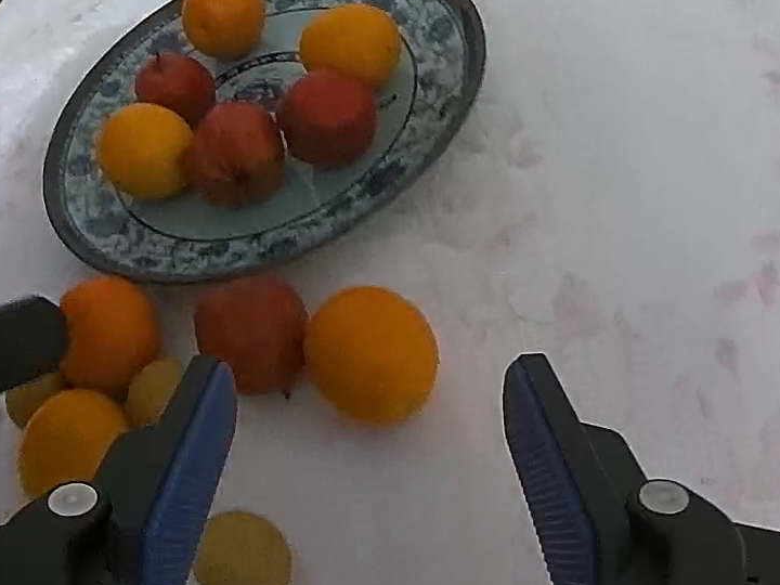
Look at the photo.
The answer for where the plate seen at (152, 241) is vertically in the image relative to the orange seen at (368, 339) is up.
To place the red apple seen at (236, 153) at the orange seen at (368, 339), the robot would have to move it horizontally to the right in the image.
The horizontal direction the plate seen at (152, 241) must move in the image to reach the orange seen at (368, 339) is right.
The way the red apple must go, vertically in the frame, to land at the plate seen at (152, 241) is down.
